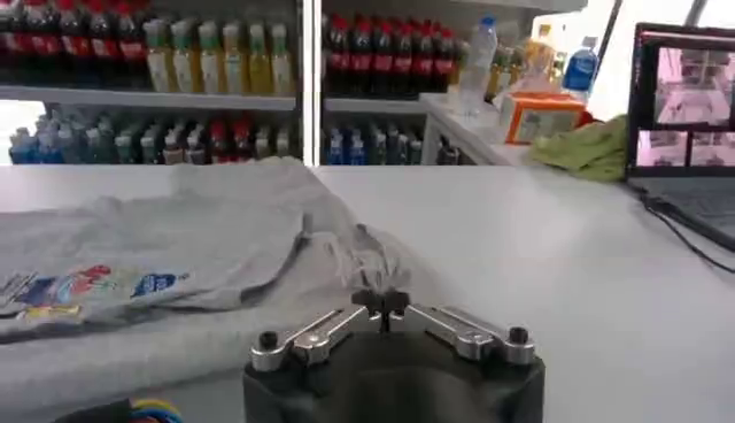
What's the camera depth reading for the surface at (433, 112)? 1.034 meters, roughly.
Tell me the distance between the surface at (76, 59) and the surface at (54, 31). The distance is about 0.079 meters.
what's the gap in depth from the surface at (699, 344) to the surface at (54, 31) By about 0.733 meters.
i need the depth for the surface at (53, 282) Approximately 0.312 meters.
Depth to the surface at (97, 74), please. Approximately 1.119 meters.
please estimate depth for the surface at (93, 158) 1.203 meters.
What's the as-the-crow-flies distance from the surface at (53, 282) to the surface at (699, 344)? roughly 0.544 meters
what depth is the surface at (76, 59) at The surface at (76, 59) sits about 1.079 meters away.
